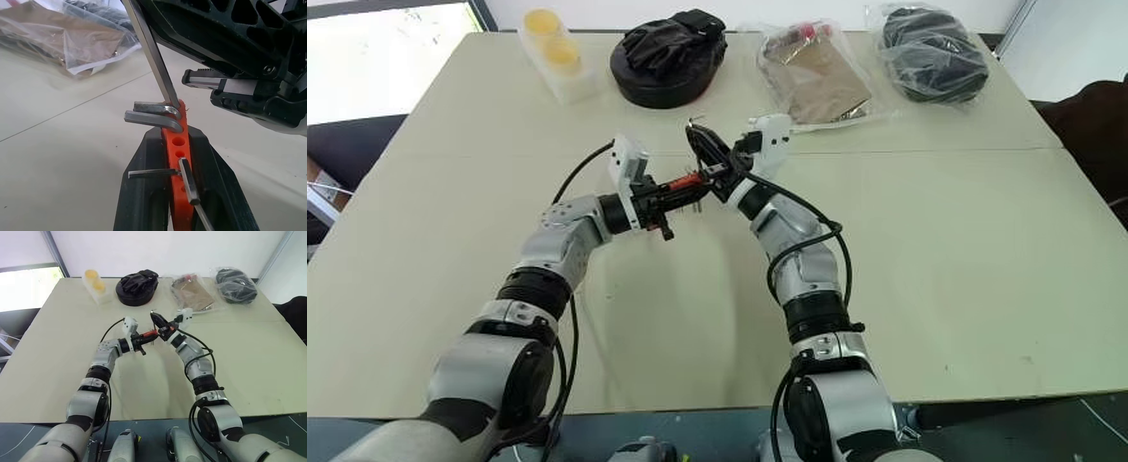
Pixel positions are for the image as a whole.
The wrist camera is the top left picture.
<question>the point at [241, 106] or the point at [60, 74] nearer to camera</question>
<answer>point at [241, 106]</answer>
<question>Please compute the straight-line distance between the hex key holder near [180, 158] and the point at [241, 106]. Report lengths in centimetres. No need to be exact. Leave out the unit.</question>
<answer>4</answer>
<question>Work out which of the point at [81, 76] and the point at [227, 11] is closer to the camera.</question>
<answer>point at [227, 11]</answer>
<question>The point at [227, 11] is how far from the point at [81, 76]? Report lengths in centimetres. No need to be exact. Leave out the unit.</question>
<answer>26</answer>
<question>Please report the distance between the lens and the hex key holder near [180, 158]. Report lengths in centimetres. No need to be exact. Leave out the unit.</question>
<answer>6</answer>
